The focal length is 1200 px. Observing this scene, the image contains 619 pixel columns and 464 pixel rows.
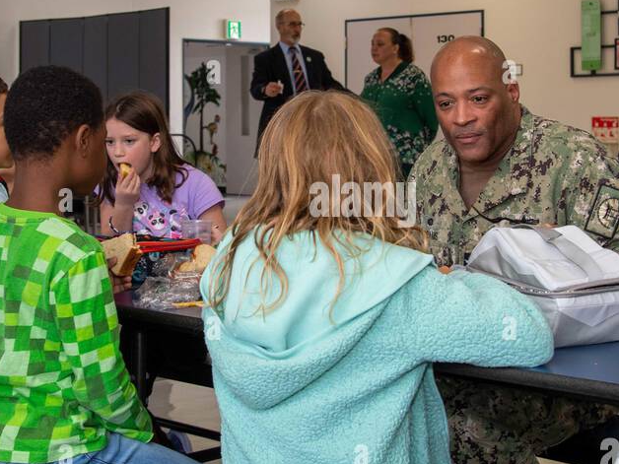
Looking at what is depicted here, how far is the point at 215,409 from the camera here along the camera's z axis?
4.74 m

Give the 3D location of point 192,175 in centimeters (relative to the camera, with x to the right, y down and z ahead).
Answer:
(-38, -18, 395)

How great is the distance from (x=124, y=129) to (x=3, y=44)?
11.6 metres

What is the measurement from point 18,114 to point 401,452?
1.06 meters

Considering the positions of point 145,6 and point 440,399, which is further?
point 145,6

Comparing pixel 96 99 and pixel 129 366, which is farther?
pixel 129 366

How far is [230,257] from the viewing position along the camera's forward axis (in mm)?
1859

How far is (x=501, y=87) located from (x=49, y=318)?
1180 millimetres

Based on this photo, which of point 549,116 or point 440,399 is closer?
point 440,399

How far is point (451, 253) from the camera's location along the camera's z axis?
2.86 metres

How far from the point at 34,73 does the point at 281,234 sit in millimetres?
847

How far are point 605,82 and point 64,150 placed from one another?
27.8 ft

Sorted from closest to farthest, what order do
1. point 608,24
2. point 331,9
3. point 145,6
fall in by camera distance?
point 608,24, point 331,9, point 145,6

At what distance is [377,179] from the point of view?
1.80 metres

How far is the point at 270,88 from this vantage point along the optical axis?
32.2ft

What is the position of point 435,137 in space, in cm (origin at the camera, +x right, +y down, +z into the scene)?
(90, -68, 855)

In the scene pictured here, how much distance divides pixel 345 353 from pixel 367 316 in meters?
0.06

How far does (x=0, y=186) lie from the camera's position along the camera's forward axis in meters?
2.63

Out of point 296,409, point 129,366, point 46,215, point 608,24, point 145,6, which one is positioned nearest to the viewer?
point 296,409

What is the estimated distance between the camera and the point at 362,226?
180 centimetres

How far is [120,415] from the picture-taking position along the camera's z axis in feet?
7.56

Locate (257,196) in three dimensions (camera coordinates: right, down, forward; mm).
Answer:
(-79, -54, 1837)

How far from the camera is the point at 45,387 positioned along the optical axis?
7.41 ft
